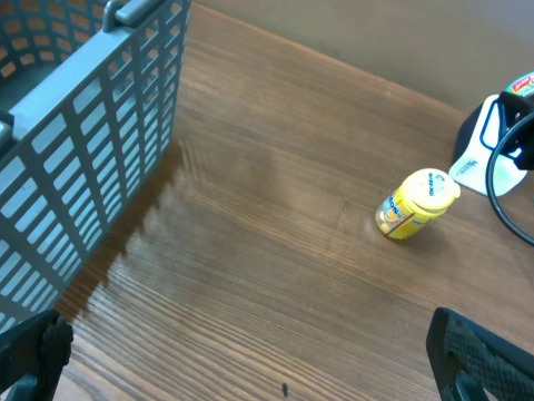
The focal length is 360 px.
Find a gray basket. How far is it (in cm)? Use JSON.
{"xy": [15, 187], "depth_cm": 20.9}
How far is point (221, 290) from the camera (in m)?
0.42
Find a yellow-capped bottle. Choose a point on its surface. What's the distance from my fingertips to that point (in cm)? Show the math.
Where the fingertips would meet: at (244, 329), depth ~ 9.5 cm
Yellow-capped bottle: at (419, 201), depth ~ 40.6 cm
Ahead = object depth - fingertip depth = 40.6 - 9.5 = 31.1 cm
Right of the fingertips ~ 19.4 cm
Down from the fingertips ~ -3.4 cm
Total distance = sqrt(ahead**2 + right**2 + down**2) = sqrt(31.1**2 + 19.4**2 + (-3.4)**2) = 36.8 cm
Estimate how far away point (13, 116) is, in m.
0.17
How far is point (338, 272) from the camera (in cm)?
45.3
